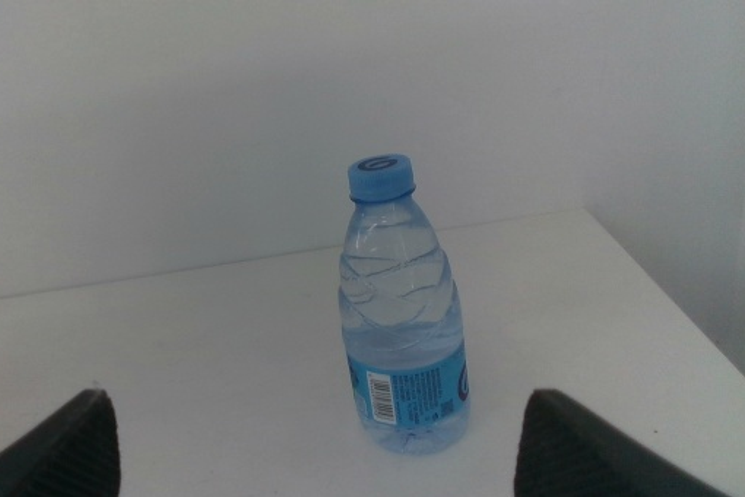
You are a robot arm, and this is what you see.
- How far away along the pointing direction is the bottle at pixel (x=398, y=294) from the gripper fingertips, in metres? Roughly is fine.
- 0.20 m
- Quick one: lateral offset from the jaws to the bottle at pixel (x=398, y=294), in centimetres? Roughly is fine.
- 5 cm right
